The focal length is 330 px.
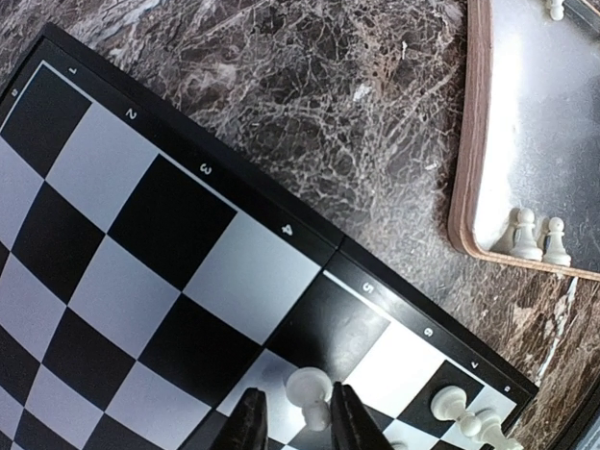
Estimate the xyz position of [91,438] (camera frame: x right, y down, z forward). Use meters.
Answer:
(-0.086, 0.089, 0.097)

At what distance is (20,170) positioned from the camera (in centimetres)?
8.8

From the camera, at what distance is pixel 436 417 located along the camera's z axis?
0.117 metres

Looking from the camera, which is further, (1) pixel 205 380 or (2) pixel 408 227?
(2) pixel 408 227

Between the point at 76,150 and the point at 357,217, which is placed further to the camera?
the point at 357,217

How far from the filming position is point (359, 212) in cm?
12.2

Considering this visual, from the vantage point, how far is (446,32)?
122mm

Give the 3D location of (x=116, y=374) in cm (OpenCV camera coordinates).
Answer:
(-6.6, 5.4, 9.8)

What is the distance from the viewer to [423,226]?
12.6 cm

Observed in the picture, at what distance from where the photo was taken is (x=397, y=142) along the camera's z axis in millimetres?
122

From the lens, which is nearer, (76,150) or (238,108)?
(76,150)

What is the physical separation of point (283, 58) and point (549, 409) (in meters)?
0.254

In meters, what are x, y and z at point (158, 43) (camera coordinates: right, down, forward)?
(-0.055, -0.070, 0.107)

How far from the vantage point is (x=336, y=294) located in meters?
0.106

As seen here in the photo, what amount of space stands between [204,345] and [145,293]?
0.085 ft

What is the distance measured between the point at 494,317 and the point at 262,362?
110 mm

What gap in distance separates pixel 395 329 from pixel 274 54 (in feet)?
0.362

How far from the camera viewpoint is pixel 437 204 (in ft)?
0.415

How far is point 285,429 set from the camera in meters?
0.108

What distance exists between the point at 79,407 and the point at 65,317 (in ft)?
0.129

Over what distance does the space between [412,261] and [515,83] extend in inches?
4.03
